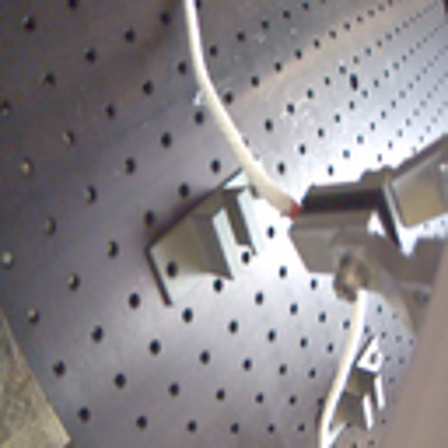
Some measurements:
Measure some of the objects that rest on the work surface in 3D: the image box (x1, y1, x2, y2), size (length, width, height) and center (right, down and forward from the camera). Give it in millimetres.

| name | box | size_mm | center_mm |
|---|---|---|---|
| gray metal bracket | [147, 175, 266, 304] | [80, 43, 30] | [-1, 7, 215] |

